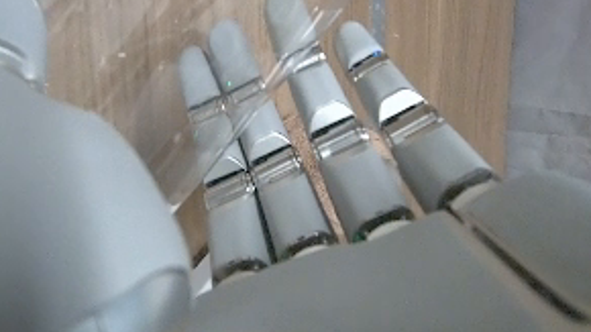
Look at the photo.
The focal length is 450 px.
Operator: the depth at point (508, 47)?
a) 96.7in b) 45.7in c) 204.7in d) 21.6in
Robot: d
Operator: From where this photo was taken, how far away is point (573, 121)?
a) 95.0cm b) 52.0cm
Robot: b
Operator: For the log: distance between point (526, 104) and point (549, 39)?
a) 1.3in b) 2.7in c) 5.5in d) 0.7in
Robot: b
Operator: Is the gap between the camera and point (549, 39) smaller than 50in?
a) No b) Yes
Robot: b
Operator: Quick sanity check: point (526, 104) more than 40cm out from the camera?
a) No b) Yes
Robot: b
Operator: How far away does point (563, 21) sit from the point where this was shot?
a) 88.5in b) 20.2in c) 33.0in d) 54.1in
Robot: b
